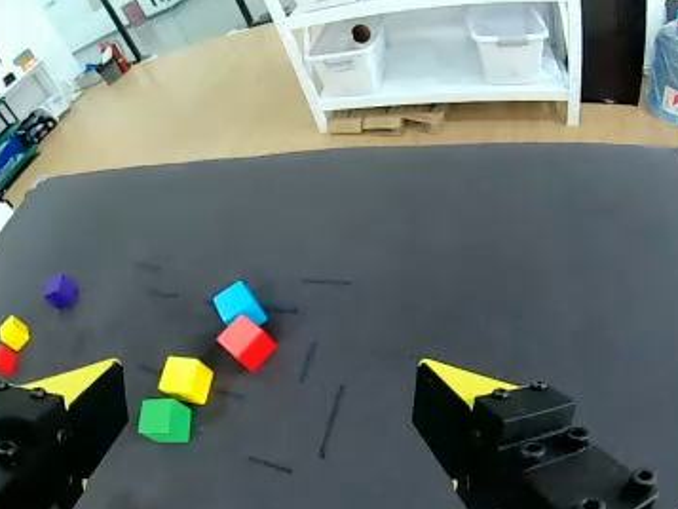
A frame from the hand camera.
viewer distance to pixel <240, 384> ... 30.9 centimetres
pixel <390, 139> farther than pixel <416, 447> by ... 136.5 centimetres
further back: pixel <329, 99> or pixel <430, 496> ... Pixel <329, 99>
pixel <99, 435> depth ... 8.3 centimetres
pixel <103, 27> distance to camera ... 330.8 centimetres
